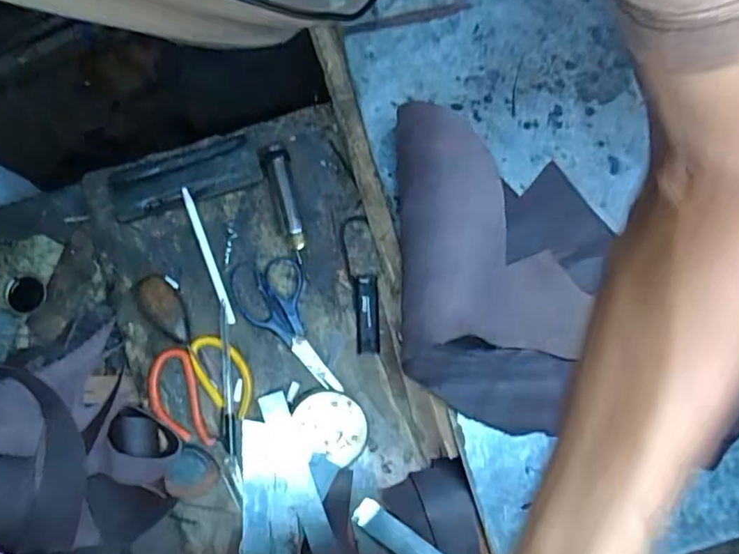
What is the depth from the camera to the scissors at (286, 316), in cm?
54.6
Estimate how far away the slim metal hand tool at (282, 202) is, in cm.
54.8
